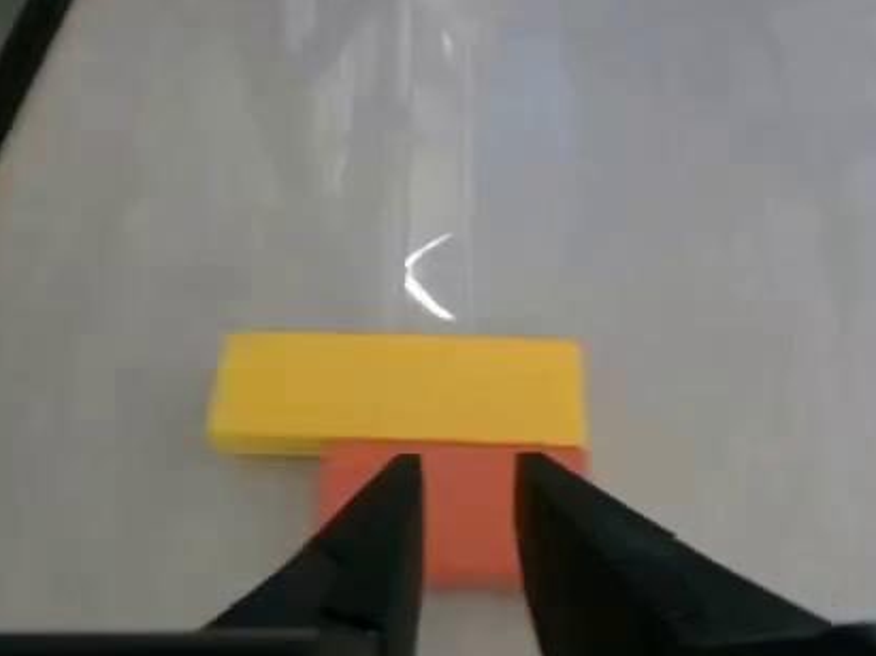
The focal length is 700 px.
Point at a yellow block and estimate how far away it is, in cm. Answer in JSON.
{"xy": [316, 388], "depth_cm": 16.6}
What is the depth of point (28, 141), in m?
0.24
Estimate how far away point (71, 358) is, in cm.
19.3
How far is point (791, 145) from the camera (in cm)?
21.9
